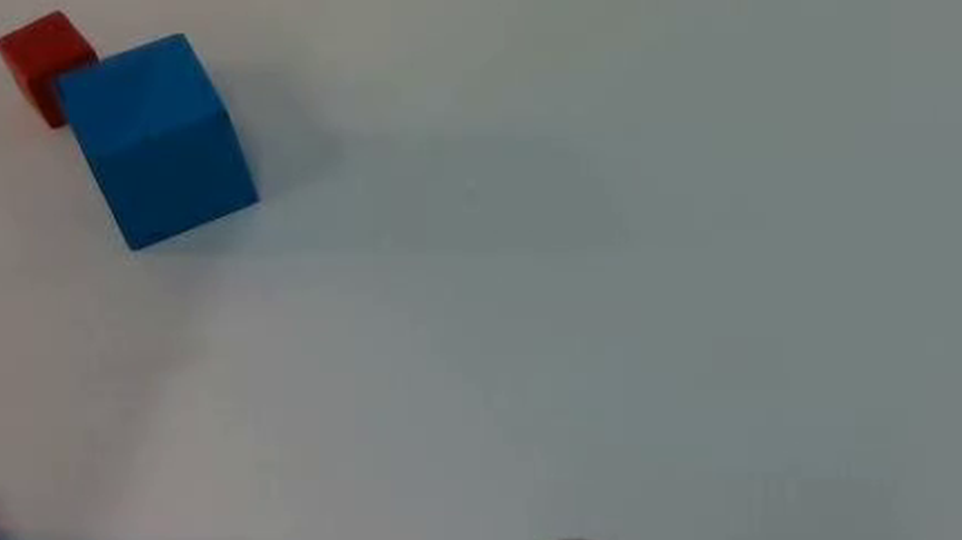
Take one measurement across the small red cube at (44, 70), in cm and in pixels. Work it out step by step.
True size ≈ 2.9 cm
Edges: (22, 88), (83, 40)
Size in pixels = sqrt((83 - 22)^2 + (88 - 40)^2) = 78 px
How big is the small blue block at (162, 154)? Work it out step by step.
True size ≈ 6.6 cm
Edges: (122, 53), (191, 225)
Size in pixels = sqrt((191 - 122)^2 + (225 - 53)^2) = 185 px
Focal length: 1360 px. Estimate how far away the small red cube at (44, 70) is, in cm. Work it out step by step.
Distance from the camera = focal length * true size / size in pixels = 1360 * 2.9 / 78 = 50.6 cm
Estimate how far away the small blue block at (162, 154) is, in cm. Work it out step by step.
Distance from the camera = focal length * true size / size in pixels = 1360 * 6.6 / 185 = 48.5 cm
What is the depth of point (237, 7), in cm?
59.5
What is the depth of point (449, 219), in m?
0.515
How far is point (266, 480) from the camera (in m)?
0.441
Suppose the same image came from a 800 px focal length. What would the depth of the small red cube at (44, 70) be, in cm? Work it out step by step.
Distance from the camera = focal length * true size / size in pixels = 800 * 2.9 / 78 = 29.7 cm
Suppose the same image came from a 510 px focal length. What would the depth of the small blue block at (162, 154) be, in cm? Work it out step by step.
Distance from the camera = focal length * true size / size in pixels = 510 * 6.6 / 185 = 18.2 cm
